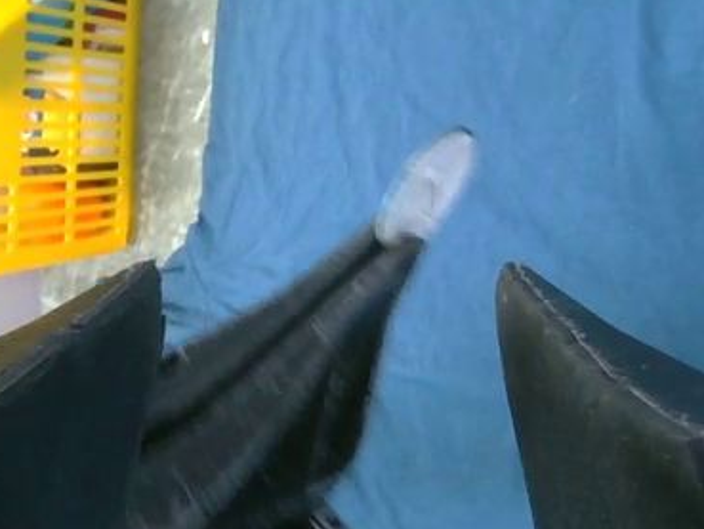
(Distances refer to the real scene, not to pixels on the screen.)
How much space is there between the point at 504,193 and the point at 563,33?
90mm

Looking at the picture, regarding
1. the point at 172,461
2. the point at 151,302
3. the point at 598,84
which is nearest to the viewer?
the point at 151,302

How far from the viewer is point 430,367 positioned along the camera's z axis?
1.496ft

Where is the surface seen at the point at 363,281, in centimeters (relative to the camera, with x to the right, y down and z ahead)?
(0.3, 0.5, 21.7)

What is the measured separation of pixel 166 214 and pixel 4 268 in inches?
5.34

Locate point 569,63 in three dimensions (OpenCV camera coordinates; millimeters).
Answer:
(111, -102, 375)

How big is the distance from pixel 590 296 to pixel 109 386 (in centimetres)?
30.5

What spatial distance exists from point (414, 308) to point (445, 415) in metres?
0.07

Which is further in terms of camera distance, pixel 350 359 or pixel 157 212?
pixel 157 212

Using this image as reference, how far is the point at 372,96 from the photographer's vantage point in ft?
1.55

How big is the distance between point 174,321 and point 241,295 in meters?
0.09

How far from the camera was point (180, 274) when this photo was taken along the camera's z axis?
2.050 feet

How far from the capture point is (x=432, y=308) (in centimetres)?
45.1

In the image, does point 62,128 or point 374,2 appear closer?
point 374,2

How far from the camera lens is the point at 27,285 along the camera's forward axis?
2.890 ft

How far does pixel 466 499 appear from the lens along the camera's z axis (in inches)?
17.52

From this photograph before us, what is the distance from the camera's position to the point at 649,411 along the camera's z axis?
7.9 cm

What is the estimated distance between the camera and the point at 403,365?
1.544 ft

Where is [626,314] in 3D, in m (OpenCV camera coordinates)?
(0.133, 0.024, 0.367)

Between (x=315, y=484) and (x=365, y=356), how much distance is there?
1.54 inches

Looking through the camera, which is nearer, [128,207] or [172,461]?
[172,461]

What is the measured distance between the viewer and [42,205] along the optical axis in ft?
2.03

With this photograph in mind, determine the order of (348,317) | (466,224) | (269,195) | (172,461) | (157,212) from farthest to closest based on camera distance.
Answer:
1. (157,212)
2. (269,195)
3. (466,224)
4. (348,317)
5. (172,461)
